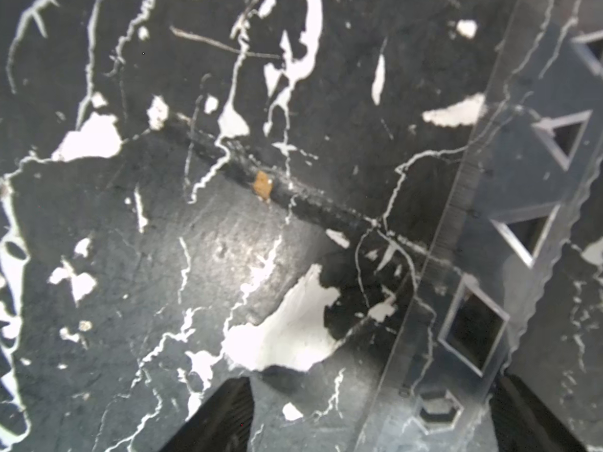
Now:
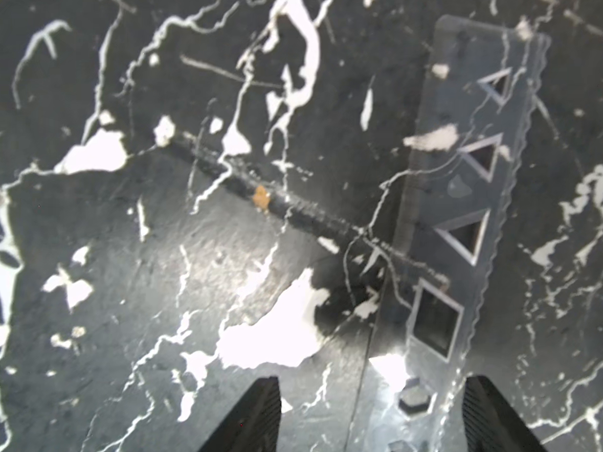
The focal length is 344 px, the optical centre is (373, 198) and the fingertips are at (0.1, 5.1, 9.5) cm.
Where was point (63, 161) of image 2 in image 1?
[60, 148]
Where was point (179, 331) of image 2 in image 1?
[183, 328]
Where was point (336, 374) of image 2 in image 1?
[349, 382]
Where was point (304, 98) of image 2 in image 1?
[306, 70]
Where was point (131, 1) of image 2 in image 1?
out of view
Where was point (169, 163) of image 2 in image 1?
[164, 148]
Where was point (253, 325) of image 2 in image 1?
[259, 325]
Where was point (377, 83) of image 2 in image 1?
[390, 47]
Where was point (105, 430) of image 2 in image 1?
[115, 426]
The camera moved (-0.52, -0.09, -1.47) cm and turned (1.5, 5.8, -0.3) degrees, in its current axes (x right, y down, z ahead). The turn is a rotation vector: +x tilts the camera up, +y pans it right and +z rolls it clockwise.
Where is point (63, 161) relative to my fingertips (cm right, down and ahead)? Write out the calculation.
In image 1: (60, 148)
Lens distortion: small
With the camera's turn undone = (60, 148) rotated by (-1.5, -5.8, 0.3) degrees = (-9, 150)
Parallax in x = -9 - 63 = -72 px
Pixels from centre = -9 - 373 = -382 px
Depth = (focal length * move right - pixels from centre * move ahead) / parallax = (344 * (-0.52) - (-382) * (-1.47)) / (-72) = (-178.88 - 561.54) / (-72) = -740.42 / (-72) = 10.3 cm
Right of the camera = (x - centre x) * depth / focal length = (63 - 373) * 10.3 / 344 = -9.3 cm
Down from the camera = (y - centre y) * depth / focal length = (161 - 198) * 10.3 / 344 = -1.1 cm
From the fingertips = (right, down, depth) - fingertips = (-9.3, -1.1, 10.3) - (0.1, 5.1, 9.5) = (-9.4, -6.2, 0.8) cm
Between the fingers? no
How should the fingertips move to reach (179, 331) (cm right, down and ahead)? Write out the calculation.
In image 1: (183, 328)
Lens distortion: small
With the camera's turn undone = (183, 328) rotated by (-1.5, -5.8, 0.3) degrees = (131, 346)
Parallax in x = 131 - 179 = -48 px
Pixels from centre = 131 - 373 = -242 px
Depth = (focal length * move right - pixels from centre * move ahead) / parallax = (344 * (-0.52) - (-242) * (-1.47)) / (-48) = (-178.88 - 355.74) / (-48) = -534.62 / (-48) = 11.1 cm
Right of the camera ~ -6.3 cm
Down from the camera ~ 4.0 cm
From the fingertips = (right, down, depth) - fingertips = (-6.3, 4.0, 11.1) - (0.1, 5.1, 9.5) = (-6.4, -1.1, 1.6) cm
Between the fingers? no
